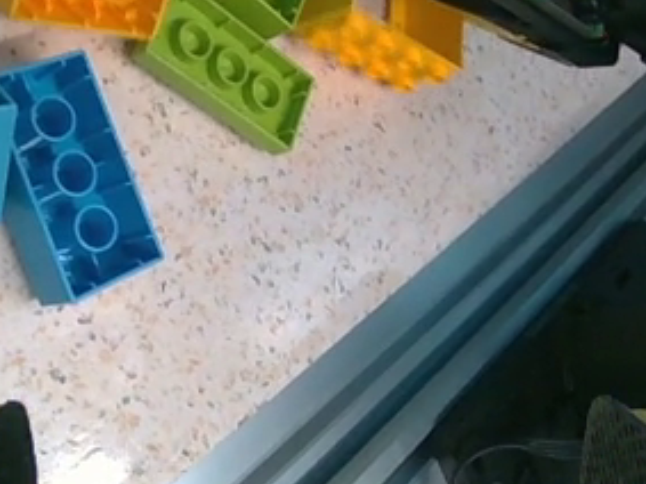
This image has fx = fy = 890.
* **measured depth of the loose legos at 83,176 (inches):** 10
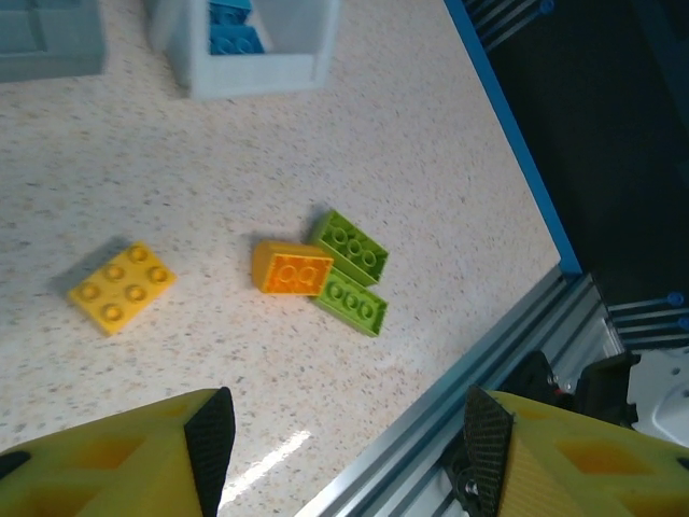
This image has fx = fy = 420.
* **measured depth of the yellow-orange brick at 122,284 (inches):** 9
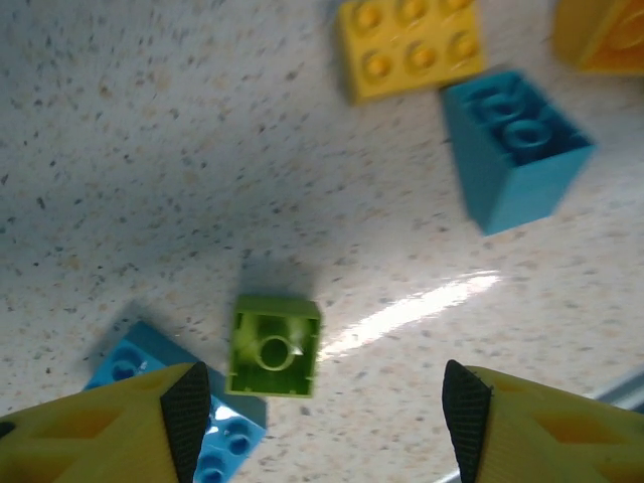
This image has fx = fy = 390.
* **measured depth of the flat blue lego at 219,436 (inches):** 6
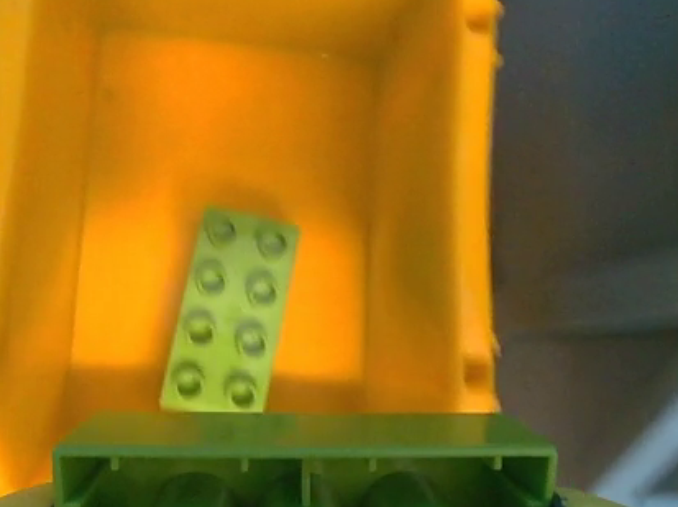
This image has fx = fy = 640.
* **measured depth of the spot at pixel 156,166 (inches):** 8
